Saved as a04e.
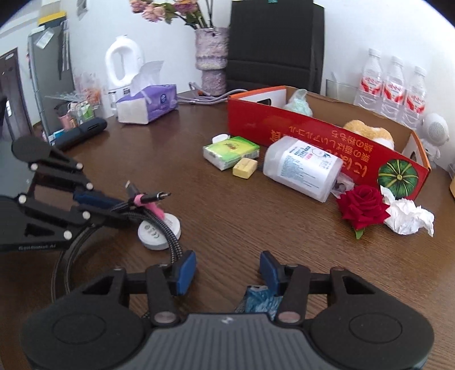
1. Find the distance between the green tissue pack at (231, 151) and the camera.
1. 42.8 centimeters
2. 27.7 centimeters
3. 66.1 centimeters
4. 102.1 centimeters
2. 27.7 centimeters
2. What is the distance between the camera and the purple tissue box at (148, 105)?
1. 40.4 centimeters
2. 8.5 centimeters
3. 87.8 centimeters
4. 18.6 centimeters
1. 40.4 centimeters
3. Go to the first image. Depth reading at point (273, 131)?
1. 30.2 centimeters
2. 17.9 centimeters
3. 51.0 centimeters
1. 30.2 centimeters
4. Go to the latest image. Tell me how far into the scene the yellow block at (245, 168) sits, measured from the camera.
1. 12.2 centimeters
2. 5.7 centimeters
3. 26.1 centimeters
3. 26.1 centimeters
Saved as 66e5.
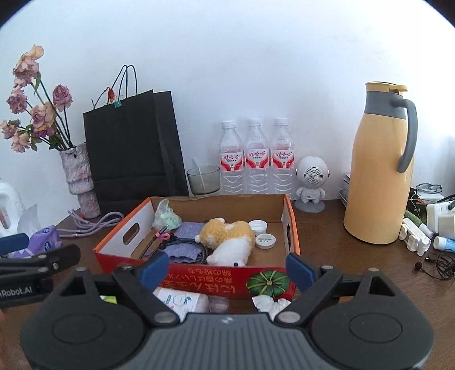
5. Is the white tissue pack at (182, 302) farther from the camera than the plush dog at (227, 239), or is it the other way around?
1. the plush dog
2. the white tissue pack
1. the plush dog
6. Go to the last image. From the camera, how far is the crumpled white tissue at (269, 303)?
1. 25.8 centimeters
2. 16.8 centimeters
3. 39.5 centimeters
1. 25.8 centimeters
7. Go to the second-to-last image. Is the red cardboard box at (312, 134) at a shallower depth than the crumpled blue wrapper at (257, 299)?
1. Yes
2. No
2. No
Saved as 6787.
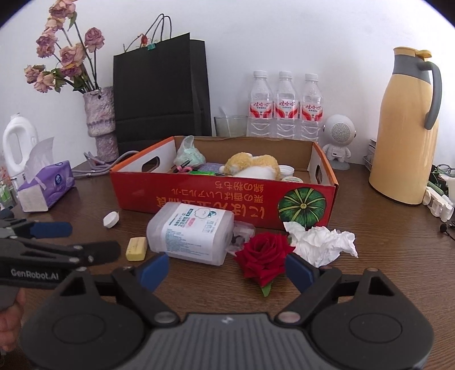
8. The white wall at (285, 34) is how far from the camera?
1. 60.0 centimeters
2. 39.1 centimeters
2. 39.1 centimeters
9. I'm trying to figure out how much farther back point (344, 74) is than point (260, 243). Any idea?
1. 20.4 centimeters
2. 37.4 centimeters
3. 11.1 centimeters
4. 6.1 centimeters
1. 20.4 centimeters
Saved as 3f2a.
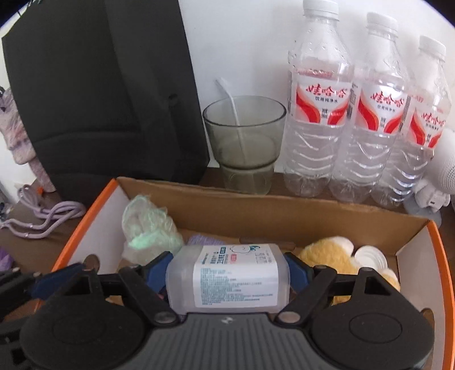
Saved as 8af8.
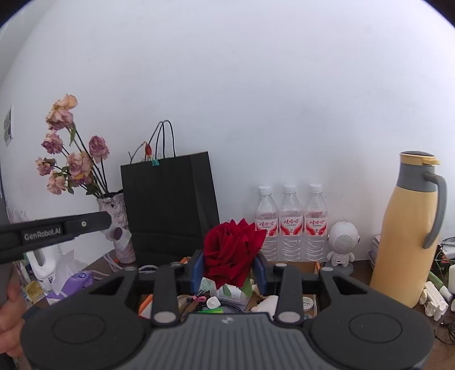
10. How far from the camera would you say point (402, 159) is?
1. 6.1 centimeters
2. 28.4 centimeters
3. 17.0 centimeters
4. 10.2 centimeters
2. 28.4 centimeters
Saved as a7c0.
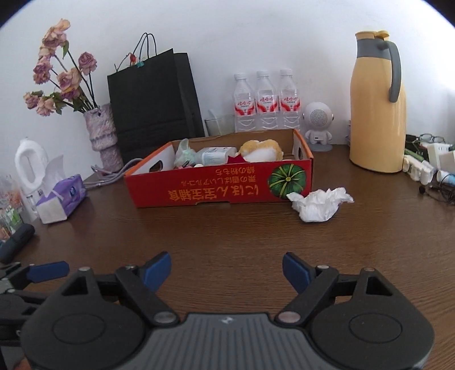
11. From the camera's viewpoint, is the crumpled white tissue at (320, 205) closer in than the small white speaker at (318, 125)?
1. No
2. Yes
2. Yes
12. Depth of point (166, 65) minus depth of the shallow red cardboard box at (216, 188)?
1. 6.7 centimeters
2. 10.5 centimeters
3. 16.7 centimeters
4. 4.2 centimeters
2. 10.5 centimeters
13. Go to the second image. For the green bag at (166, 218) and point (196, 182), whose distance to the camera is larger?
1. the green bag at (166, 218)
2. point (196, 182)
2. point (196, 182)
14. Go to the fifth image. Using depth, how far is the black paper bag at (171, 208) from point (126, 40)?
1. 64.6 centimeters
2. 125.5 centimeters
1. 64.6 centimeters
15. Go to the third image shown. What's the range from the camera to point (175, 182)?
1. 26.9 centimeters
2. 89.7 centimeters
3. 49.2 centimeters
1. 26.9 centimeters
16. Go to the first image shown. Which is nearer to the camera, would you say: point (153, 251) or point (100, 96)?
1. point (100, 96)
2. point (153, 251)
2. point (153, 251)
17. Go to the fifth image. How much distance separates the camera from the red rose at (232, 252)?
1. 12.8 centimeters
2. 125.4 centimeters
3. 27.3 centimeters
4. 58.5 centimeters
1. 12.8 centimeters
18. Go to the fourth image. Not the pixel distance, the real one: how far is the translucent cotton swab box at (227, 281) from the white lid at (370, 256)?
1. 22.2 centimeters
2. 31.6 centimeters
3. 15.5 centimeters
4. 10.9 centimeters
3. 15.5 centimeters
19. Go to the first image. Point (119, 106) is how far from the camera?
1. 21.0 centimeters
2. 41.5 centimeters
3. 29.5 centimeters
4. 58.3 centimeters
2. 41.5 centimeters
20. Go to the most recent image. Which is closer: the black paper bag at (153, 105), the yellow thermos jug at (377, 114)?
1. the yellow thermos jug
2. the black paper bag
1. the yellow thermos jug
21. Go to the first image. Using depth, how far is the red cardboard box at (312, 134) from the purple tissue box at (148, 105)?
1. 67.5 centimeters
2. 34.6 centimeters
2. 34.6 centimeters
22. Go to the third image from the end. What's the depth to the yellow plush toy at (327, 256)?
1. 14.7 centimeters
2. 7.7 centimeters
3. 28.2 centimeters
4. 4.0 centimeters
1. 14.7 centimeters
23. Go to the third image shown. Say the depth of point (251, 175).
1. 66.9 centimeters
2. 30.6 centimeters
2. 30.6 centimeters
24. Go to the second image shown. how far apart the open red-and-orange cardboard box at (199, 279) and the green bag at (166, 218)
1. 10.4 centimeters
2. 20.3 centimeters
2. 20.3 centimeters
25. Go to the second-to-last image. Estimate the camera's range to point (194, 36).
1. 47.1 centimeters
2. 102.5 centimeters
1. 47.1 centimeters
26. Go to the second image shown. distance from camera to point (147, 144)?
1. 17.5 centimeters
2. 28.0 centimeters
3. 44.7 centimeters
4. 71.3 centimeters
3. 44.7 centimeters
